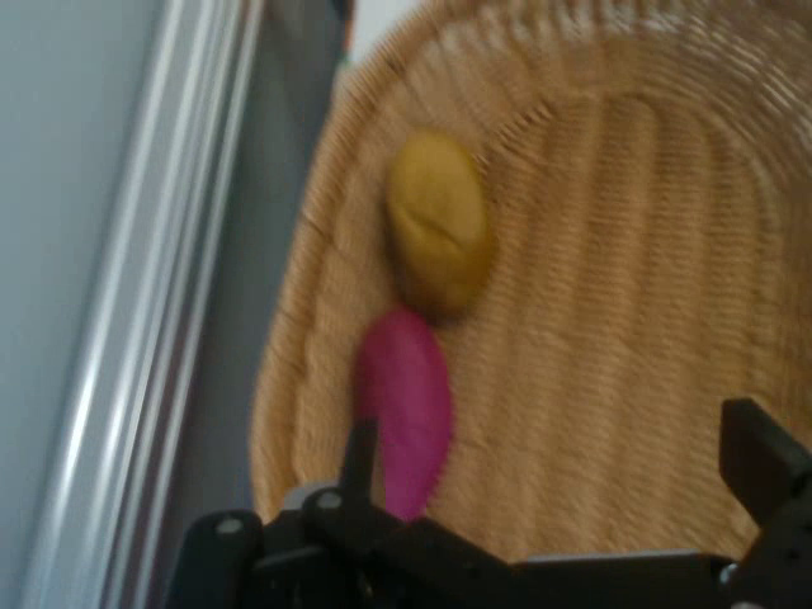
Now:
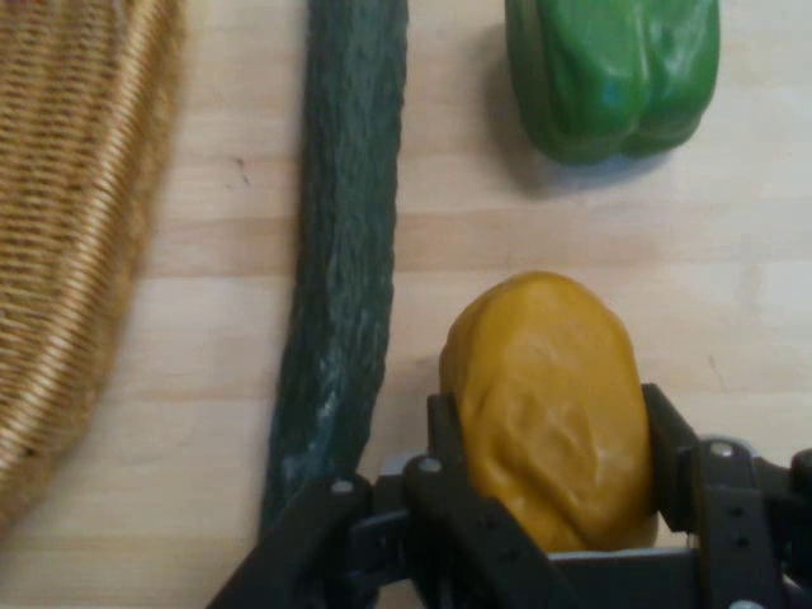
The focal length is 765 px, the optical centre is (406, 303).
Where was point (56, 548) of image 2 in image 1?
out of view
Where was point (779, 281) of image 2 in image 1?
out of view
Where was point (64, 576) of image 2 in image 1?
out of view
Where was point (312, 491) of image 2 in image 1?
on the gripper
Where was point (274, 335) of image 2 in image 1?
out of view
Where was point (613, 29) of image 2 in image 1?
out of view
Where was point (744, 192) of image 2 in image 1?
out of view
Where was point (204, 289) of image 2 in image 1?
out of view
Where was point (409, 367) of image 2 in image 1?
out of view
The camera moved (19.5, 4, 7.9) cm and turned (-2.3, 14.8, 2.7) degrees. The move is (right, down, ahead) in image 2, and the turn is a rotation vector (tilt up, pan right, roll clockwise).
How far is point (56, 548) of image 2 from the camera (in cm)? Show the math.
In image 1: out of view, so can't triangulate
Depth ~ 27.2 cm
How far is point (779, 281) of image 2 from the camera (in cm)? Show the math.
In image 1: out of view, so can't triangulate
Depth ~ 27.6 cm
